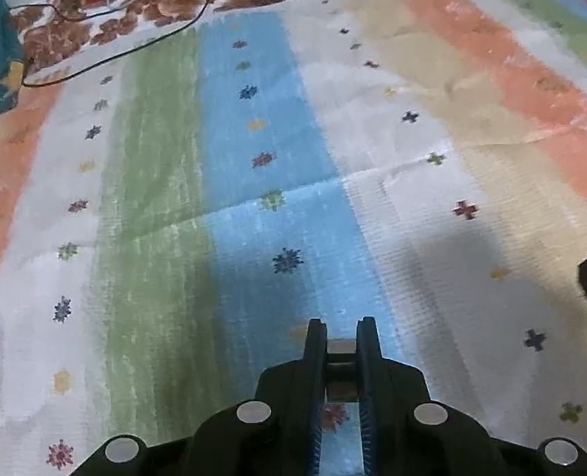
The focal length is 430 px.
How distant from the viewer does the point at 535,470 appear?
2.42 inches

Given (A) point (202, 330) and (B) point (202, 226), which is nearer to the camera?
(A) point (202, 330)

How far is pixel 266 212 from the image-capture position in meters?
0.340

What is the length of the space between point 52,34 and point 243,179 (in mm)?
614

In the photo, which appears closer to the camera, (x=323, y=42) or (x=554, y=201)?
(x=554, y=201)

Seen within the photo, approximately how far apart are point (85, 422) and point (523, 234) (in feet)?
1.136

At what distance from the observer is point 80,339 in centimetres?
28.6

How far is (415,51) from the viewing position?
46.6 centimetres

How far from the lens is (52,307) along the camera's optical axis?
12.04 inches

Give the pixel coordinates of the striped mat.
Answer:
(402,161)

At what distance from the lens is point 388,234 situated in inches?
12.11

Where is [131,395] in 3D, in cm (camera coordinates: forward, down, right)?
(25.6, 10.5, -11.0)

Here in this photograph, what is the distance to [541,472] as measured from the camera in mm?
59

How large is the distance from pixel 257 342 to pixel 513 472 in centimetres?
22.1

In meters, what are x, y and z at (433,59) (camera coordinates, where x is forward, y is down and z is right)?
(0.450, -0.212, 0.162)

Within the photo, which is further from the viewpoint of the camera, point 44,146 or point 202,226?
point 44,146

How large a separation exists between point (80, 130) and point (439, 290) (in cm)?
43.4

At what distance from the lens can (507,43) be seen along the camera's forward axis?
1.521ft
